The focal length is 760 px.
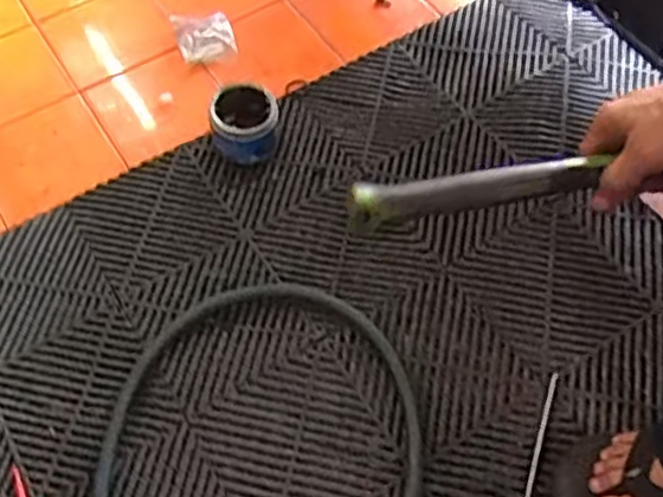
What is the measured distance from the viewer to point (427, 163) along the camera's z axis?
1153 mm

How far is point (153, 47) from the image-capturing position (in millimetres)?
1283

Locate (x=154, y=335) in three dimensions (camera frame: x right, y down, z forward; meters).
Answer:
(-0.237, 0.116, 1.000)

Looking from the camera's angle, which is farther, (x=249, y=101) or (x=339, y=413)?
(x=249, y=101)

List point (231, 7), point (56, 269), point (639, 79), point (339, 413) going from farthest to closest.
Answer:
point (231, 7) > point (639, 79) > point (56, 269) > point (339, 413)

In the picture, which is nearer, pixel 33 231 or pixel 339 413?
pixel 339 413

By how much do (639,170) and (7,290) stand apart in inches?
33.43

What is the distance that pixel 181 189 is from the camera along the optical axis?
1130 mm

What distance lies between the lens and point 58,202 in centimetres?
114.7

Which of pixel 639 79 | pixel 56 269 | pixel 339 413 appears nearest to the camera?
pixel 339 413

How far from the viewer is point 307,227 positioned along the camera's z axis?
1097mm

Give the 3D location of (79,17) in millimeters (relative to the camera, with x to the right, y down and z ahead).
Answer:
(-457, -421, 1352)

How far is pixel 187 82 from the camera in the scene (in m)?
1.250

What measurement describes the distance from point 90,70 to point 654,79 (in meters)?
0.964

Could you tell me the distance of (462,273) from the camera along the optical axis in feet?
3.440

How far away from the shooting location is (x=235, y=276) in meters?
1.043

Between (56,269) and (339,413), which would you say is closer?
(339,413)

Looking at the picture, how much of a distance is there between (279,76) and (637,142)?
84.3cm

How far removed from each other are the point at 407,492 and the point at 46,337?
0.516 meters

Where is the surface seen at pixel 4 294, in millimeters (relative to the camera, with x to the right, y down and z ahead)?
(-462, 64, 1044)

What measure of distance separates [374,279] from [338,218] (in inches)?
4.58

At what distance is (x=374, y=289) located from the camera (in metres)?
1.037

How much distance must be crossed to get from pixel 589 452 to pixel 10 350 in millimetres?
750
